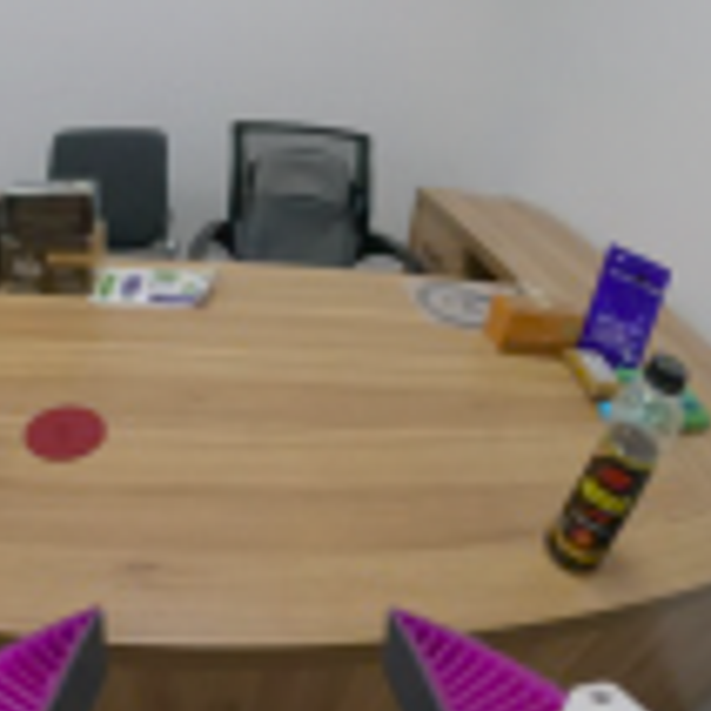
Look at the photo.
nearest to cam (the purple box at x=627, y=305|the spot at x=325, y=446): The spot at x=325, y=446
lens-to-yellow label at x=600, y=506 distance: 486 mm
the spot at x=620, y=338 z-depth: 942 mm
depth reading for the small red coaster at x=70, y=432: 569 mm
the large wooden table at x=271, y=493 depth: 558 mm
farther of the spot at x=452, y=211 and the spot at x=358, y=365: The spot at x=452, y=211
farther target (the spot at x=325, y=217, the spot at x=144, y=694): The spot at x=325, y=217
